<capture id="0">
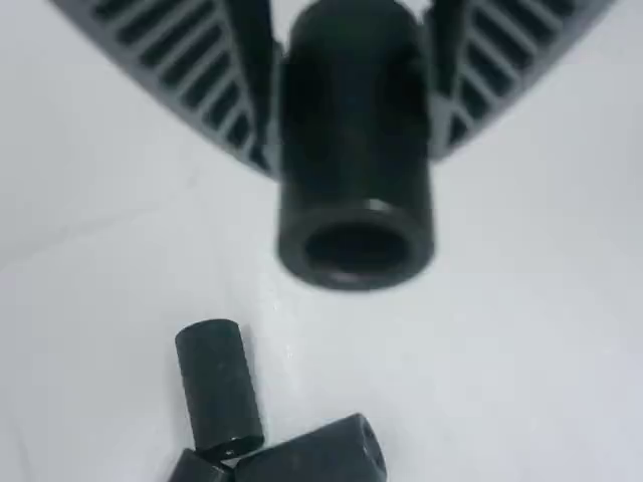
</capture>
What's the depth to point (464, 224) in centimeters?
27.4 centimetres
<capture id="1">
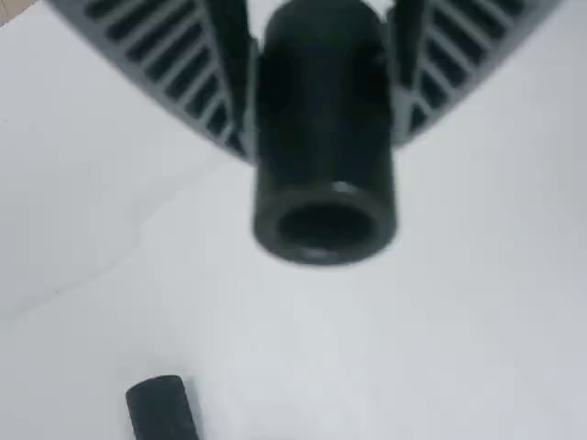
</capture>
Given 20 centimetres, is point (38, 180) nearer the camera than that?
No
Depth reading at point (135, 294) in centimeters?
25.8 centimetres
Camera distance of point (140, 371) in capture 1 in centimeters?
26.6 centimetres
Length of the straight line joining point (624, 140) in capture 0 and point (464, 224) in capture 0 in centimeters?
10.8 centimetres
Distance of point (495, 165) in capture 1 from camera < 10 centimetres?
No
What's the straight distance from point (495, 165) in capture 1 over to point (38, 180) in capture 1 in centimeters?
29.0 centimetres
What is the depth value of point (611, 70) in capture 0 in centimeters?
26.4 centimetres
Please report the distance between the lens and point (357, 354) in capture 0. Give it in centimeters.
28.3 centimetres
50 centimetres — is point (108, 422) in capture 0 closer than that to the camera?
Yes
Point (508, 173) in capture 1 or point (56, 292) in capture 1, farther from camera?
Point (508, 173) in capture 1
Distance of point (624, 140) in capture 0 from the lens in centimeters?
27.4 centimetres
